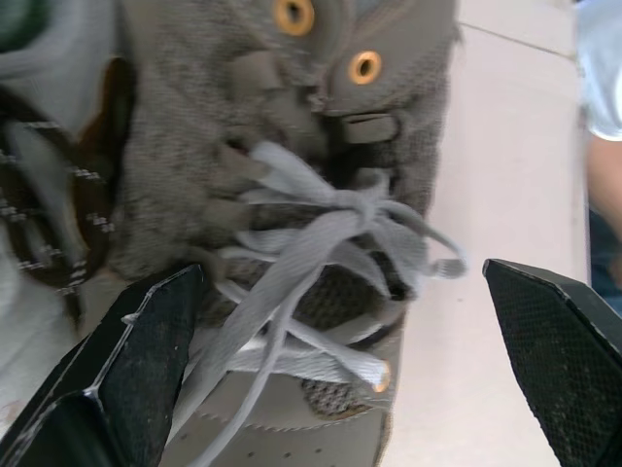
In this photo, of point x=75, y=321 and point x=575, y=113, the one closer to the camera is point x=75, y=321.
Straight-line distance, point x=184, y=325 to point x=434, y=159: 0.08 m.
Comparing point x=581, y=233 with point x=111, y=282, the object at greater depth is point x=581, y=233.
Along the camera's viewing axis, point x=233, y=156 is 0.08 m out.
